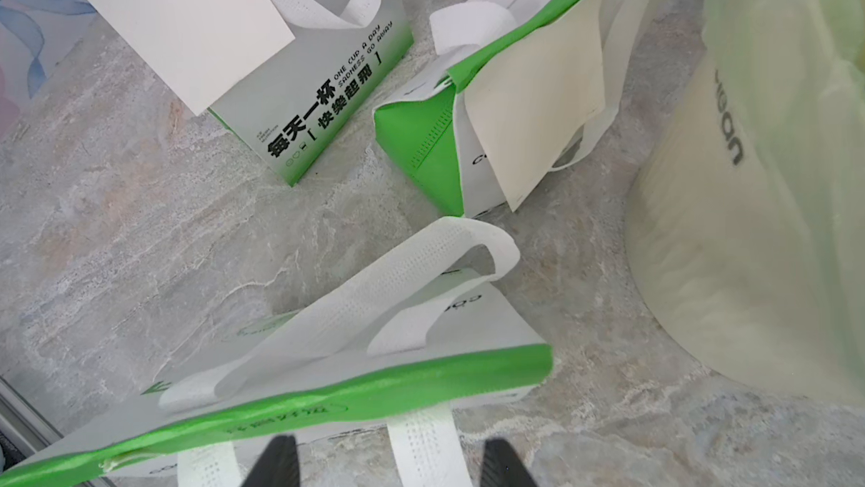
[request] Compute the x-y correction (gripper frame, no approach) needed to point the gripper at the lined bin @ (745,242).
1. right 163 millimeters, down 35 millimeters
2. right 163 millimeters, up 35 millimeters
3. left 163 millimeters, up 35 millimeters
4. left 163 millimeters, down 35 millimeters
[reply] 1
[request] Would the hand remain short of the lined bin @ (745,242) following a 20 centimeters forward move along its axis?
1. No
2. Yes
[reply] 1
